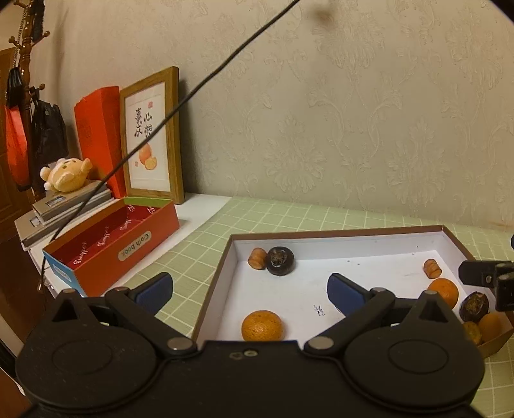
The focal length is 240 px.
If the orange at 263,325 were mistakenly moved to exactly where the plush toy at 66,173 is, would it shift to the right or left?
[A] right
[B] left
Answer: B
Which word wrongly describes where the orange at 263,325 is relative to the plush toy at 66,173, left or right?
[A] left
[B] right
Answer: A
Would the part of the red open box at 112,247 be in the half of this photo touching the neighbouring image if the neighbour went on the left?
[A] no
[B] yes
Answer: B
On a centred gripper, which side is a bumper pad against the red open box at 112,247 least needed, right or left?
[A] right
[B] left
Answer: A
